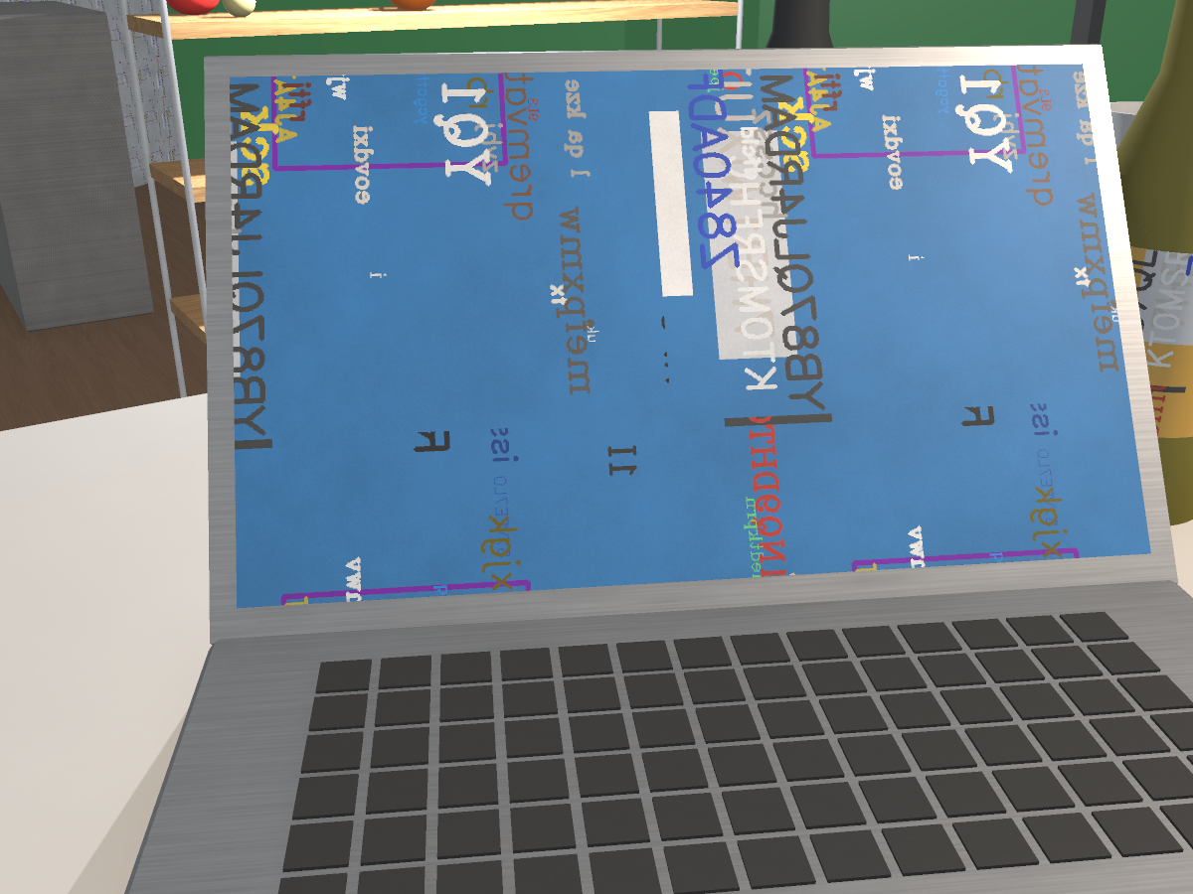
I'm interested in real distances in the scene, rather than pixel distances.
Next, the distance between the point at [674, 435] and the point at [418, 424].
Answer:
around 9.0 centimeters
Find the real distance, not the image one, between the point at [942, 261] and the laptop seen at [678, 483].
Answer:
around 13.1 centimeters
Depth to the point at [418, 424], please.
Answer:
around 40.8 centimeters
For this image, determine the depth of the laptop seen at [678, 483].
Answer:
around 41.2 centimeters
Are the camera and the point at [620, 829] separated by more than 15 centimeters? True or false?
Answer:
true
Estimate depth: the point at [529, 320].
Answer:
around 41.7 centimeters
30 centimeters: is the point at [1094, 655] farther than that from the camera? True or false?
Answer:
true
